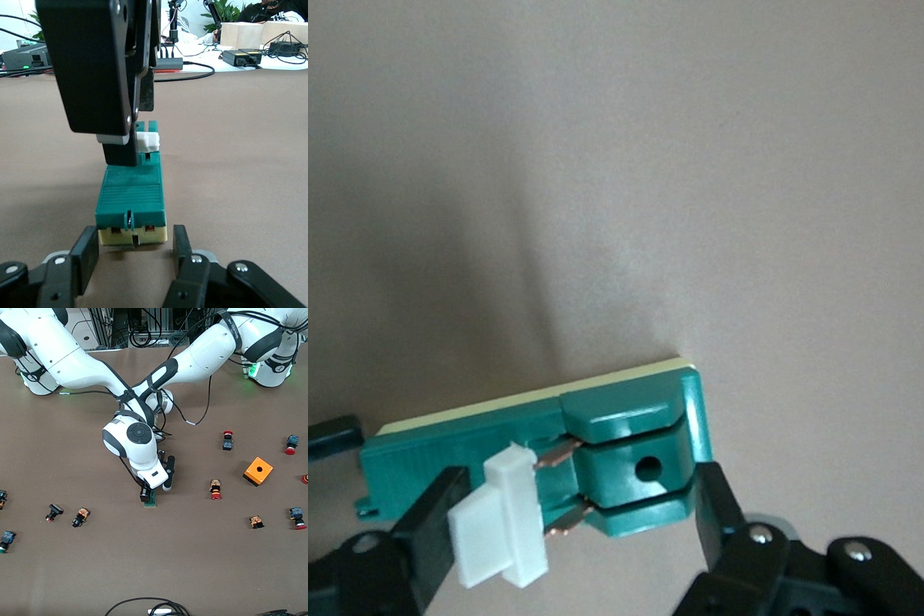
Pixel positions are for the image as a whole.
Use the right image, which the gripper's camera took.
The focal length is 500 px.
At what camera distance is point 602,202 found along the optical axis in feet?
0.637

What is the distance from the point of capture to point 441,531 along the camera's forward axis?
0.129 meters

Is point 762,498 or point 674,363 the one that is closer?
point 674,363

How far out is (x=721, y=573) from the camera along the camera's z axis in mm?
98

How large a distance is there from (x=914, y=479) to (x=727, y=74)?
0.202 m

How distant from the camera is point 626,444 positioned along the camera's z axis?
0.156m

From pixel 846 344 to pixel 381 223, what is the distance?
197 millimetres

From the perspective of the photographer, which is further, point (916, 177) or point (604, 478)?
point (916, 177)

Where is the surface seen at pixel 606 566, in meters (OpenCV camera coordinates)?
(-0.004, 0.109, 0.207)

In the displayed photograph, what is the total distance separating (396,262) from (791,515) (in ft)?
0.647

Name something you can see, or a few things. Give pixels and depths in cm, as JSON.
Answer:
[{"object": "switch", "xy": [524, 430], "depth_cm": 16.4}]

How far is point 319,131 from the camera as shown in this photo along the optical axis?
17.4cm

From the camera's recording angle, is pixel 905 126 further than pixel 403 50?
Yes

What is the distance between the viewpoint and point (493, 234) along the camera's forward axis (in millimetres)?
188

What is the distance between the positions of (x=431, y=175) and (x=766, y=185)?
13.2 centimetres

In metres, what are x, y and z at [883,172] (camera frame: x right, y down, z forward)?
(0.117, -0.059, 0.215)

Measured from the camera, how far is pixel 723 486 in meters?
0.136

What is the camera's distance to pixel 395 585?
9.2cm
